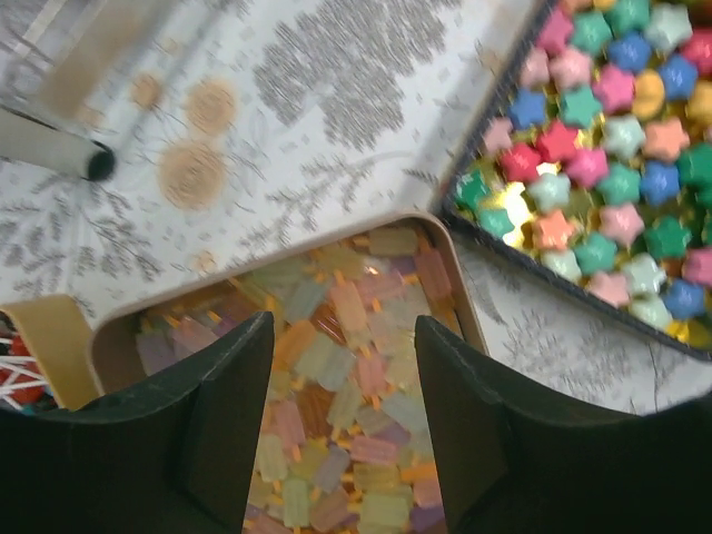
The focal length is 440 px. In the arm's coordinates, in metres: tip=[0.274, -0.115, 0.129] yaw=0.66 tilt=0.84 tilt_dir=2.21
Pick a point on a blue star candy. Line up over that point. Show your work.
Blue star candy: at (527, 110)
Going straight down, the gripper lands at: (343, 294)
Error right in the image ≈ 0.100 m
Error up in the image ≈ 0.101 m
Image right, in the arm's axes = (cos(yaw), sin(yaw)) = (cos(0.66), sin(0.66)) = (0.790, 0.613)
Image up, in the arm's axes = (-sin(yaw), cos(yaw)) = (-0.613, 0.790)
Move = error right × image right + error up × image up = 0.100 × (0.790, 0.613) + 0.101 × (-0.613, 0.790) = (0.017, 0.141) m
Goal = tip + move = (0.274, -0.115) + (0.017, 0.141) = (0.291, 0.026) m
Length of the move = √(0.017² + 0.141²) = 0.142 m
Lined up before moving (within 0.02 m)? 0.142 ≥ 0.02, so no
